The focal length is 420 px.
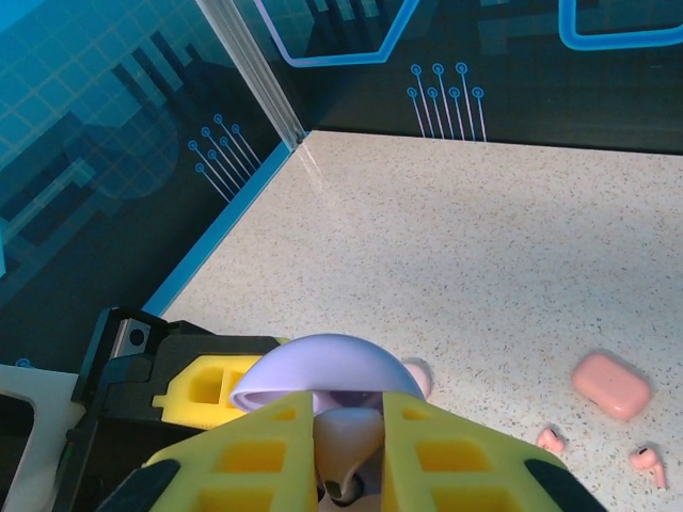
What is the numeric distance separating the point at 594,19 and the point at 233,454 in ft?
1.85

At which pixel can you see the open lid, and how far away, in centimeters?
(320, 368), 9.3 centimeters

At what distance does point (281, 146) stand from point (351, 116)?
0.648 ft

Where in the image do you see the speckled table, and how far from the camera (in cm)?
(480, 235), 55.6 cm

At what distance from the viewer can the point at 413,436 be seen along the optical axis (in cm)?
7.0

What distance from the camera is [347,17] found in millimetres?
624

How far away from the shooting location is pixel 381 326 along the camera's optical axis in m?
0.53

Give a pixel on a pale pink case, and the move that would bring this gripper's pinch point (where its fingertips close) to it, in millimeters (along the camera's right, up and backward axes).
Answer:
(610,385), offset (242, -79, -283)

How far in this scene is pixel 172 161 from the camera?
74.4 centimetres

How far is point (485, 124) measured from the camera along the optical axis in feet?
2.10

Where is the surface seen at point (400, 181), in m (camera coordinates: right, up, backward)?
(0.094, 0.128, -0.680)

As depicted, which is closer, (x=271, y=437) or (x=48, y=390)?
(x=271, y=437)

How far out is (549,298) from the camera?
0.47 metres

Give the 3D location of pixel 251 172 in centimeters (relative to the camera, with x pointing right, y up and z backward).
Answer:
(-19.3, 18.6, -88.1)

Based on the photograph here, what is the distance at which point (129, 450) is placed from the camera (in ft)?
0.42

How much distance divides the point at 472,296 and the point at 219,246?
1.526ft

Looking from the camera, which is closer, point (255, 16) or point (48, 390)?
point (48, 390)

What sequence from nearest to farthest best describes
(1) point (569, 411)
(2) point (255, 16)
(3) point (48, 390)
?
(3) point (48, 390) < (1) point (569, 411) < (2) point (255, 16)

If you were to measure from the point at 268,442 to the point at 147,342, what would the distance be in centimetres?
10.1

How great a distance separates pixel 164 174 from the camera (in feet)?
2.42
